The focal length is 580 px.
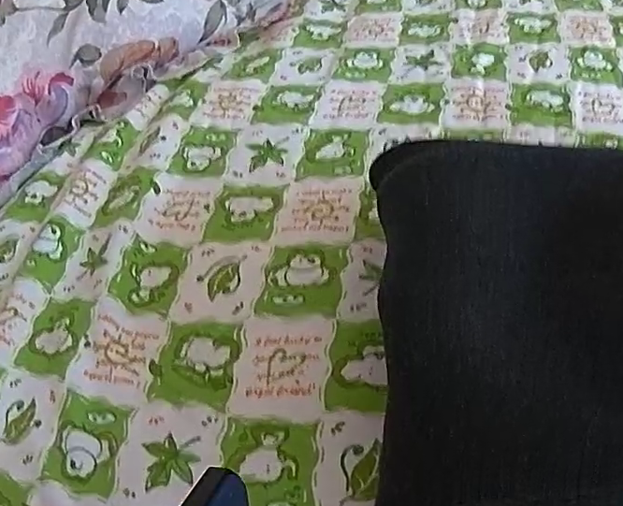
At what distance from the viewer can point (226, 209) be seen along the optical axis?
0.316m

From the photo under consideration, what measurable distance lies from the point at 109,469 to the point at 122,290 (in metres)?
0.096

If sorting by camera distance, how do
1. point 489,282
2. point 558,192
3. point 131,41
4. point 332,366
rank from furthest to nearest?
1. point 131,41
2. point 332,366
3. point 558,192
4. point 489,282

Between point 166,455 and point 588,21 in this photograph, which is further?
point 588,21

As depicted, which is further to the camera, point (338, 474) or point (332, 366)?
point (332, 366)

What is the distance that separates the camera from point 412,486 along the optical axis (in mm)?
144

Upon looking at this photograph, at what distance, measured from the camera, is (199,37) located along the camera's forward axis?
460 mm

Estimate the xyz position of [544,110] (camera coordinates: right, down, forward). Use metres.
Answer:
(0.140, -0.091, 0.329)

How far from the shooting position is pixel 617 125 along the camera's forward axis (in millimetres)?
315

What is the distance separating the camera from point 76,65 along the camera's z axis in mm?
392

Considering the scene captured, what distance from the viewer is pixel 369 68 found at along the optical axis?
388 mm

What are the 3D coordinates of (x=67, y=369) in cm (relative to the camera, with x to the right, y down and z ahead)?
(-11.5, 5.0, 24.8)

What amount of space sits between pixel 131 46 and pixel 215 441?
32.6 cm

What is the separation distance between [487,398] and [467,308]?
0.032m

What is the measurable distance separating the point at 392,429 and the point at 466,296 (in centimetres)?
4.8

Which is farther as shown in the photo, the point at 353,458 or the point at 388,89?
the point at 388,89

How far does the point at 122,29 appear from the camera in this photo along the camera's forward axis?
0.409 m

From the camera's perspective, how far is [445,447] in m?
0.144

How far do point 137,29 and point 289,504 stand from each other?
0.372 meters

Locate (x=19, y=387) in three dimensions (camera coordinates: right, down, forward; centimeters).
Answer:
(-14.1, 5.7, 24.2)

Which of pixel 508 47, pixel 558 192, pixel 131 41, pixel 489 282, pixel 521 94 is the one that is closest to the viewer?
pixel 489 282

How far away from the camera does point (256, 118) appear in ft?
1.198

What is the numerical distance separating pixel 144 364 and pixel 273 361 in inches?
2.40
